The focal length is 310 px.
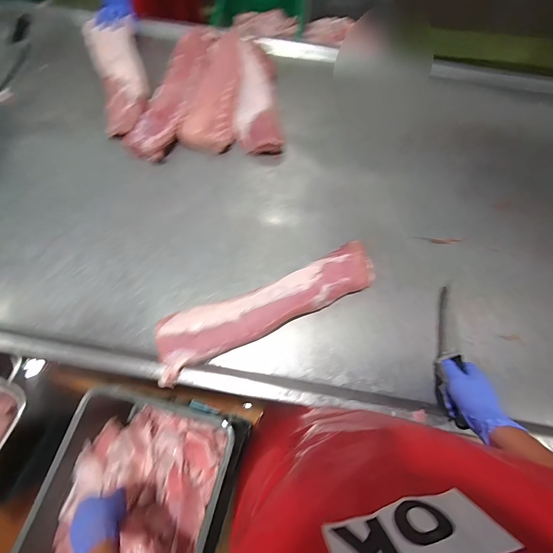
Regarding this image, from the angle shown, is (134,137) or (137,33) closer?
(134,137)

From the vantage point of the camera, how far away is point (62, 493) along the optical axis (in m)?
0.652

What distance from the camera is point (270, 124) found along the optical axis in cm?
86.7

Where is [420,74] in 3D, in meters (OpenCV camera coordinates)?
(0.466, -0.650, 1.028)

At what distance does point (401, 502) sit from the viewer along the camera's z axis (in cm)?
20.3

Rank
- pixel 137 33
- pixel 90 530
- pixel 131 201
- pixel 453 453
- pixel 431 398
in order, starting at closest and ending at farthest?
pixel 453 453, pixel 90 530, pixel 431 398, pixel 131 201, pixel 137 33

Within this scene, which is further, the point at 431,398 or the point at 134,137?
the point at 134,137

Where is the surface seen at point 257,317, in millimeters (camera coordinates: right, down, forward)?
(-41, 87, 653)

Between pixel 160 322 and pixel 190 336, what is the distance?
0.240ft

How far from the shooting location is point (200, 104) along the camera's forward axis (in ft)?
2.963

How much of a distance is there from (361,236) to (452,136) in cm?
44.7

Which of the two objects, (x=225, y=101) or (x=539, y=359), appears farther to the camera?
(x=225, y=101)

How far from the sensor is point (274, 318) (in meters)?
0.657

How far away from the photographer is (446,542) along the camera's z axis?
0.564ft

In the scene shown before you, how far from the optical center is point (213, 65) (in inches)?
38.35

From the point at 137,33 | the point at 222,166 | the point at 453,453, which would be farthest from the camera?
the point at 137,33

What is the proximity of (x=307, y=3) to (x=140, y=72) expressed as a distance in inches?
32.97

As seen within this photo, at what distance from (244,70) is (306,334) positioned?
0.806 meters

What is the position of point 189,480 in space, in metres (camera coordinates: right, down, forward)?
(-0.202, 0.476, 0.704)

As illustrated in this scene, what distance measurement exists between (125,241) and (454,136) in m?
0.976

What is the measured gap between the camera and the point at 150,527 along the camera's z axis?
0.639 metres

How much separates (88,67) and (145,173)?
1.863 ft

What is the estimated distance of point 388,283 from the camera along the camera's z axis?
74.7cm
